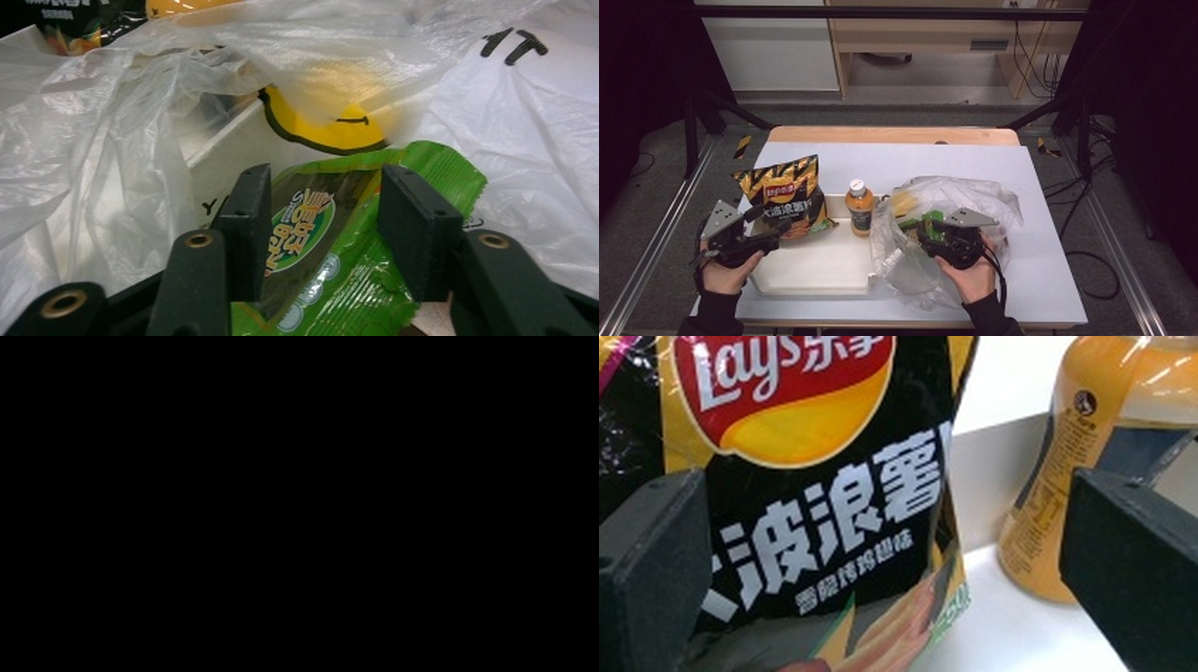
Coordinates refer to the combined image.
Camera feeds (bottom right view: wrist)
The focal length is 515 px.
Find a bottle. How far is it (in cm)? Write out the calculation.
Position in the image: (1118, 410)
Endpoints: (1057, 374), (1167, 453)
Size in pixels = √((1167 − 1057)² + (453 − 374)²) = 135 px
Real size ≈ 5.2 cm
Distance = focal length × real size ÷ size in pixels = 515 × 5.2 ÷ 135 = 19.8 cm
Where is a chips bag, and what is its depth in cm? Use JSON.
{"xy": [687, 365], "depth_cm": 11.0}
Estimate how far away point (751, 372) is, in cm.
11.8
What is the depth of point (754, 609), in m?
0.13
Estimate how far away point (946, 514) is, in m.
0.18
